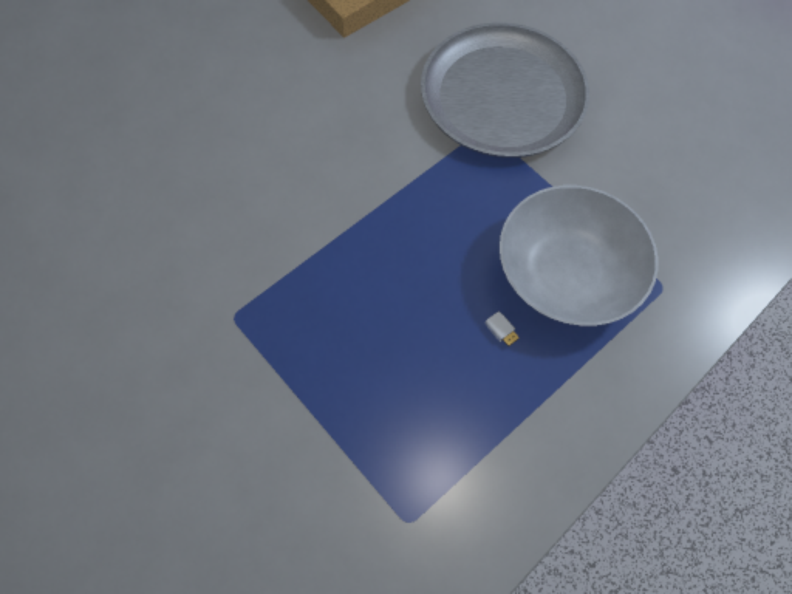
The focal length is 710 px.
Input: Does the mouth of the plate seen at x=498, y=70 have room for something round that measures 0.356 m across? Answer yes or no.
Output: no
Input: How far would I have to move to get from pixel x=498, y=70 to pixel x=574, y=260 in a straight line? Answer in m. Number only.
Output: 0.269
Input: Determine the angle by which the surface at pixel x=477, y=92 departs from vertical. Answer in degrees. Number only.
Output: 90
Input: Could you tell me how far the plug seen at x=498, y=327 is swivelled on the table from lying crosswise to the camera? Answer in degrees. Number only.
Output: 53
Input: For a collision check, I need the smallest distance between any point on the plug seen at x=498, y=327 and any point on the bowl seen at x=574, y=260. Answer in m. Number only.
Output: 0.028
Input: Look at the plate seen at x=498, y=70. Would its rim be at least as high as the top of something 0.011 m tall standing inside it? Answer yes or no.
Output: yes
